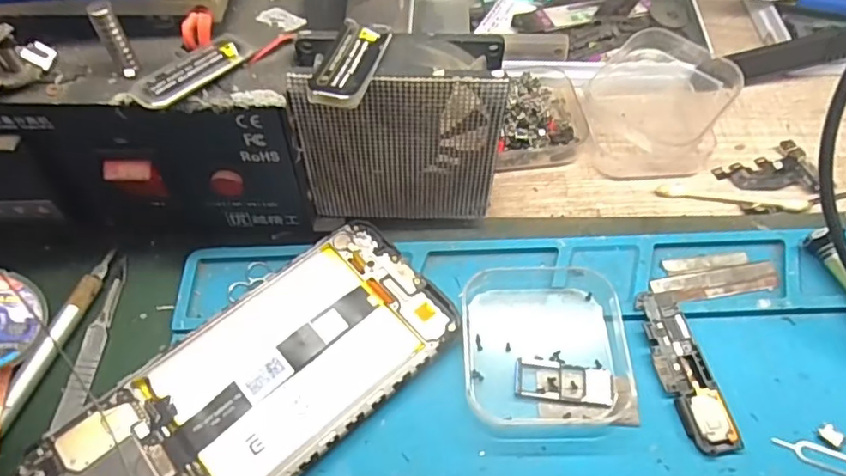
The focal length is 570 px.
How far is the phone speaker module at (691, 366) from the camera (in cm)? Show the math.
Edges: (644, 292), (723, 455)
True size ≈ 7.2 cm
Size in the image = sqrt((723 - 644)^2 + (455 - 292)^2) = 181 px
Distance from the camera = focal length * true size / size in the image = 570 * 7.2 / 181 = 22.7 cm
